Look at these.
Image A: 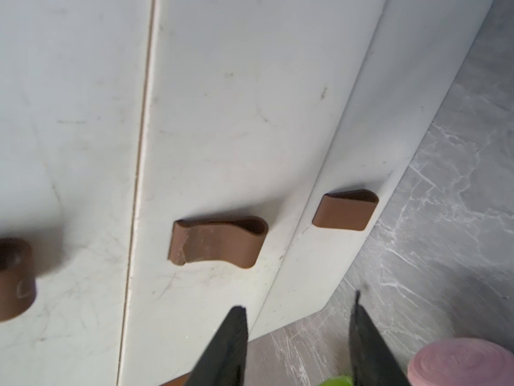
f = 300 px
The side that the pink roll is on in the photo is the right.
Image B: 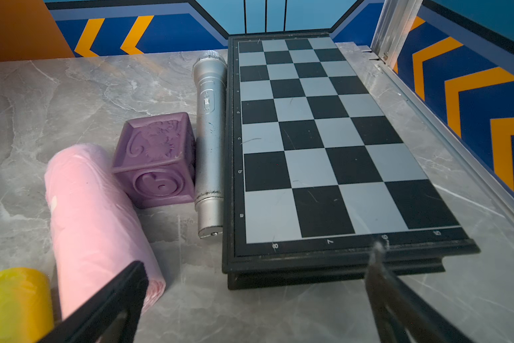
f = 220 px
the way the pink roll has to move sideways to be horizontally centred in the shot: right.
